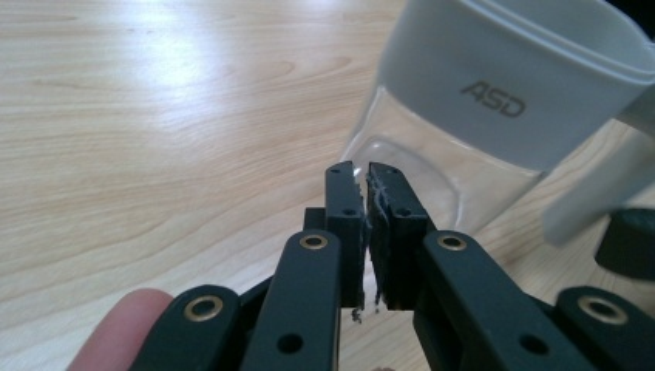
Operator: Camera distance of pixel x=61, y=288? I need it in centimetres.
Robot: approx. 11.0 cm
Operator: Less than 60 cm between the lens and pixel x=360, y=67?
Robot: yes
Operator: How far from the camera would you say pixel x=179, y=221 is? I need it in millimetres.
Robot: approx. 136 mm
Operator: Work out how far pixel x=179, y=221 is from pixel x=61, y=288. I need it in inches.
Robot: approx. 1.7 in
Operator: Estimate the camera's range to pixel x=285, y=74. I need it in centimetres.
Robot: approx. 21.8 cm
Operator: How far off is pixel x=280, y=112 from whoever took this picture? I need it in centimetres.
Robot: approx. 19.4 cm
